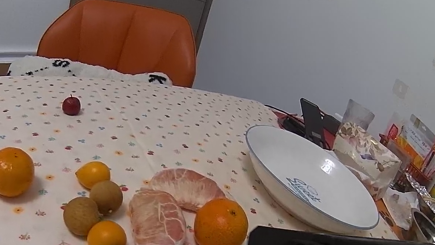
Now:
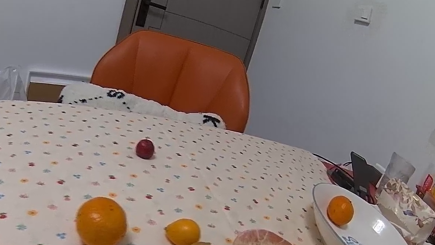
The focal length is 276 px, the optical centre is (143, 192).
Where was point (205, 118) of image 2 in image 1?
[151, 77]
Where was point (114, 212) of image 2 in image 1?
[18, 159]
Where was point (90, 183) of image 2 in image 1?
[13, 141]
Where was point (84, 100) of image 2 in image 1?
[30, 73]
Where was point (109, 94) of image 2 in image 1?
[54, 64]
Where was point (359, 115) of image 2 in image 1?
[317, 68]
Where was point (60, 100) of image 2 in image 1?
[8, 76]
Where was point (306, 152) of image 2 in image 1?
[255, 103]
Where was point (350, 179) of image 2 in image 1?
[302, 126]
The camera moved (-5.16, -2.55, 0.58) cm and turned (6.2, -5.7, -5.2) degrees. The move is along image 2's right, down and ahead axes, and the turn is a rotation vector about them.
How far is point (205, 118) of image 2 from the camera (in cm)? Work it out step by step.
Match in image 1: (151, 77)
Lens distortion: too large to triangulate
Depth ≈ 70.7 cm
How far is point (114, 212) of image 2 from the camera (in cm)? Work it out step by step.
Match in image 1: (18, 159)
Lens distortion: too large to triangulate
Depth ≈ 19.3 cm
